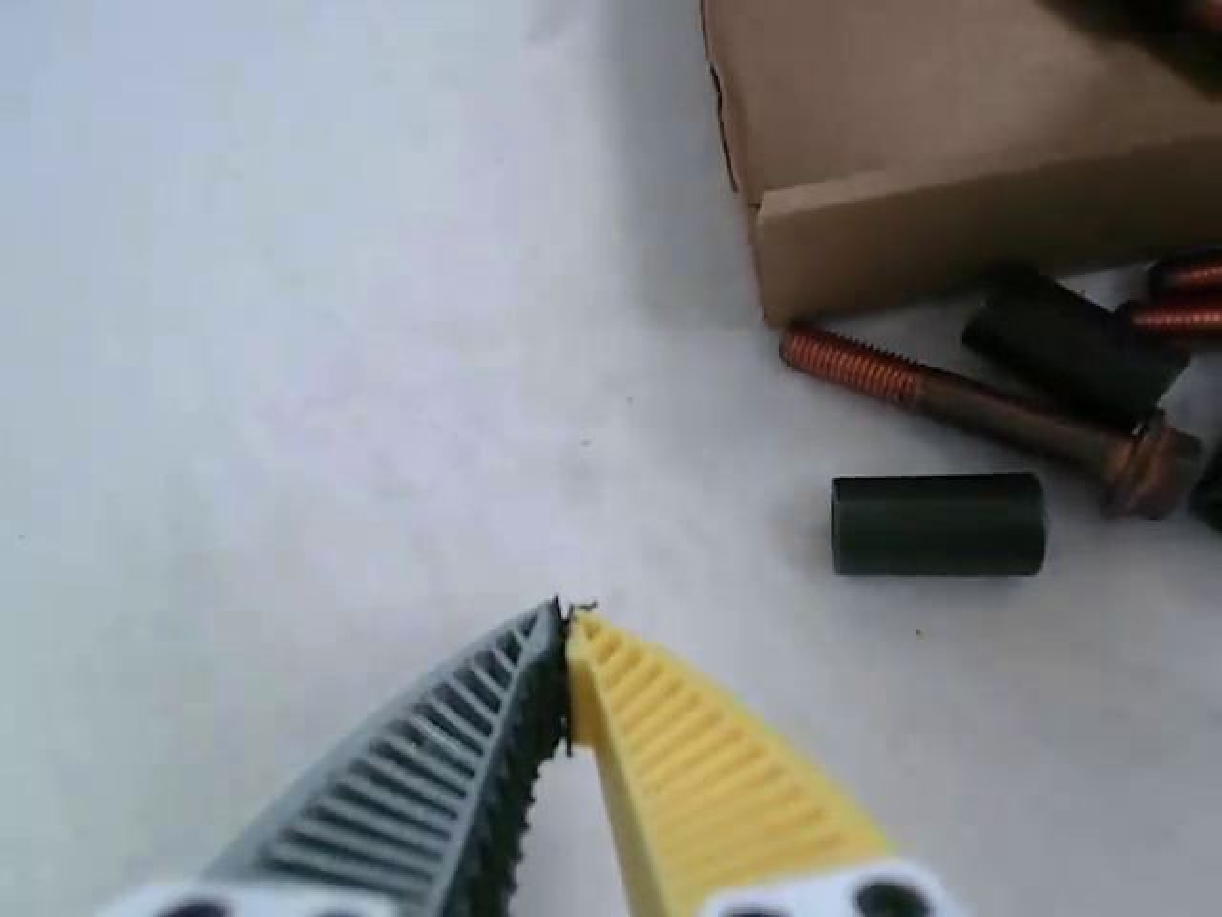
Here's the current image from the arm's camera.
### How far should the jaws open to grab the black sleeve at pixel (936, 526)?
~18 mm

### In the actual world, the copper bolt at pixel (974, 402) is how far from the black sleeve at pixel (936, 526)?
~28 mm

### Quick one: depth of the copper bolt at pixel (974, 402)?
~162 mm

